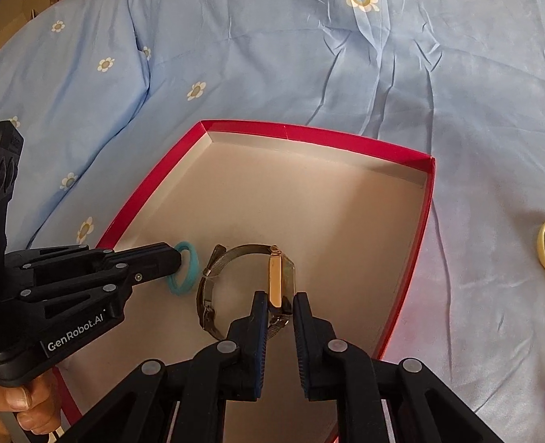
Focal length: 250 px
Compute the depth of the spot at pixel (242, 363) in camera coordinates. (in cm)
7.1 centimeters

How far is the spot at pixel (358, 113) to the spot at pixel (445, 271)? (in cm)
20.0 centimeters

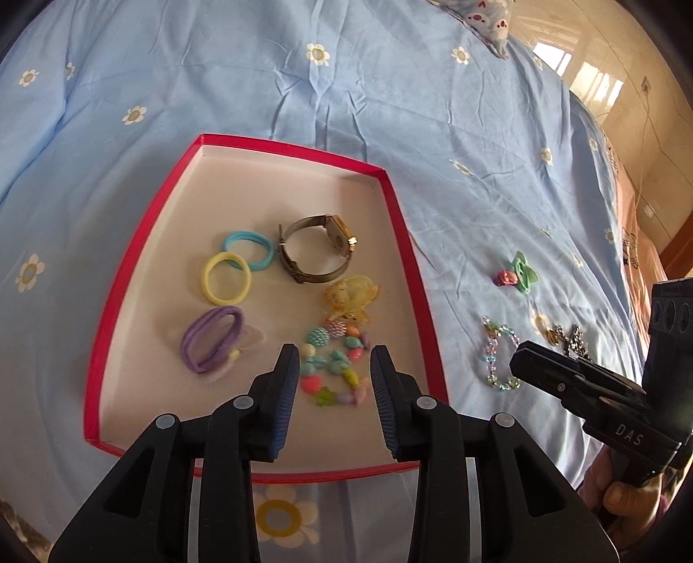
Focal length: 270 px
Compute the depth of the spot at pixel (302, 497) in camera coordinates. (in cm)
11.9 centimeters

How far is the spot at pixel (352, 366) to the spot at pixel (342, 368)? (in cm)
1.0 centimeters

